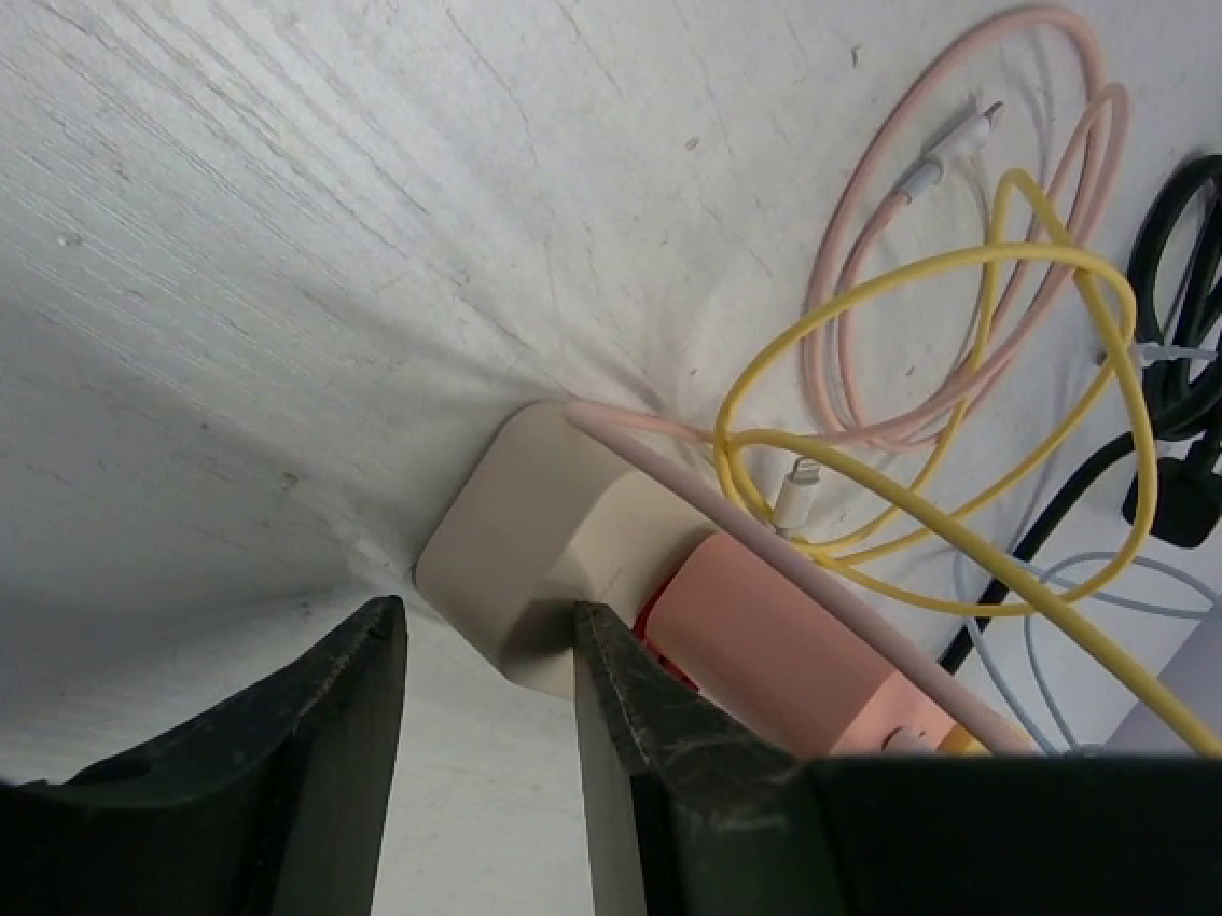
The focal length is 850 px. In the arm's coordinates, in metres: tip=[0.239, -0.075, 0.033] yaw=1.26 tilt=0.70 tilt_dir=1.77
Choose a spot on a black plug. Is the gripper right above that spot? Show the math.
Black plug: pixel (1190, 490)
Going straight down, the gripper lands at: (485, 620)
Error right in the picture ≈ 0.385 m
Error up in the picture ≈ -0.101 m, ignoring height (the point only appears above the landing spot because of the viewpoint)
Picture right, in the arm's axes = (cos(yaw), sin(yaw)) = (cos(1.26), sin(1.26)) = (0.306, 0.952)
Picture up, in the arm's axes = (-sin(yaw), cos(yaw)) = (-0.952, 0.306)
Move = error right × picture right + error up × picture up = 0.385 × (0.306, 0.952) + (-0.101) × (-0.952, 0.306) = (0.214, 0.336) m
New position = tip + move = (0.239, -0.075) + (0.214, 0.336) = (0.453, 0.261) m
Length of the move = √(0.214² + 0.336²) = 0.398 m
Lined up (within 0.02 m)? 0.398 ≥ 0.02, so no
